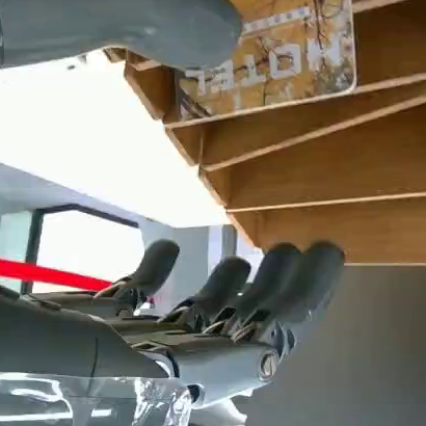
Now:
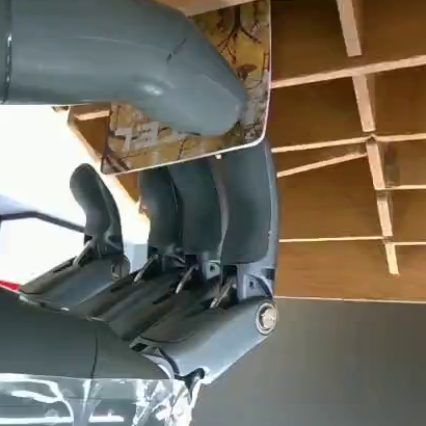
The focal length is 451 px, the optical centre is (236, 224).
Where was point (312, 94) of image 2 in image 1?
[399, 22]
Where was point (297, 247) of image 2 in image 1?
[371, 210]
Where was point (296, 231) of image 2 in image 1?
[375, 188]
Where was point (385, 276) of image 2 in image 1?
out of view
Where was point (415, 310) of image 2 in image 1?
out of view
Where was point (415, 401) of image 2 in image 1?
out of view
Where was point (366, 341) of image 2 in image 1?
out of view
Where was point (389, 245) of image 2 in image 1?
out of view
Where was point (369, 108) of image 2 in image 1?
out of view
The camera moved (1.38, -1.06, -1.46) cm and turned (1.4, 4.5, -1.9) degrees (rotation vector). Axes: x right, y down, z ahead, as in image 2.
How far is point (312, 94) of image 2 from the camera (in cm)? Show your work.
Same point in image 1: (399, 22)
Lens distortion: small
With the camera's turn undone = (399, 22) rotated by (-1.4, -4.5, 1.9) degrees = (365, 45)
Disparity in x = 365 − 312 = 53 px
Pixels from centre = 365 − 236 = 129 px
Depth = (focal length × move right − pixels from centre × move ahead) / disparity = (451 × 1.38 − 129 × (-1.46)) / 53 = (622.38 − (-188.34)) / 53 = 810.72 / 53 = 15.3 cm
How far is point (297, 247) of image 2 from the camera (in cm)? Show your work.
Same point in image 1: (371, 210)
Lens distortion: small
With the camera's turn undone = (371, 210) rotated by (-1.4, -4.5, 1.9) degrees = (333, 225)
Disparity in x = 333 − 297 = 36 px
Pixels from centre = 333 − 236 = 97 px
Depth = (focal length × move right − pixels from centre × move ahead) / disparity = (451 × 1.38 − 97 × (-1.46)) / 36 = (622.38 − (-141.62)) / 36 = 764 / 36 = 21.2 cm
